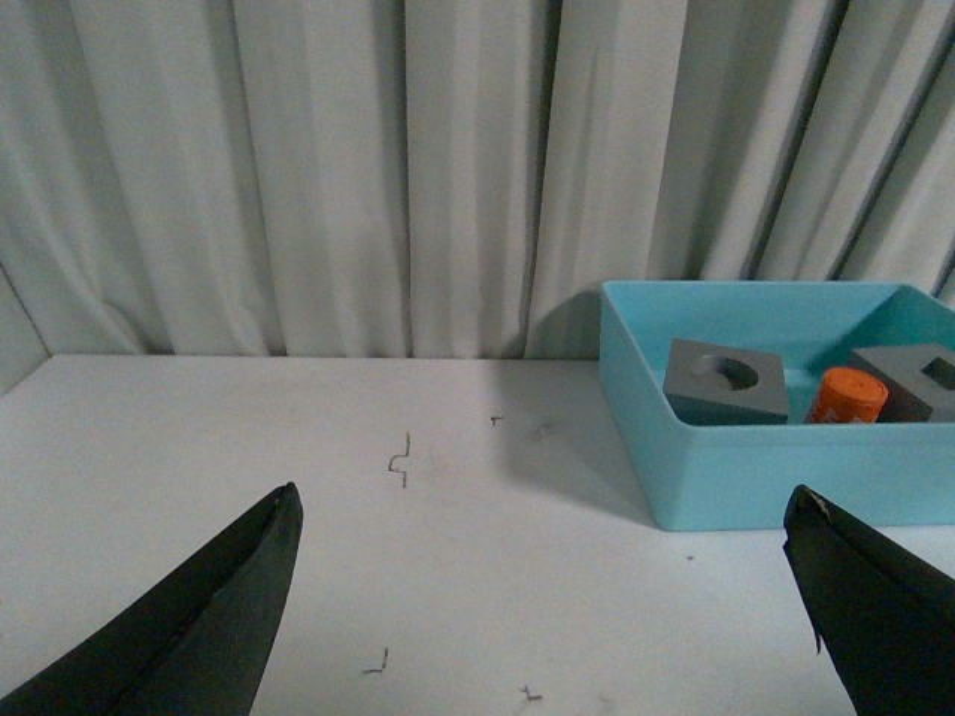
**Question:** What's the remaining forward stroke to the blue box at x=776, y=464? (in millimeters) A rough figure will do.
**Answer:** 231

**Question:** How far do I need to slide sideways to line up with the blue box at x=776, y=464? (in millimeters) A rough figure will do. Count left as positive.
**Answer:** -191

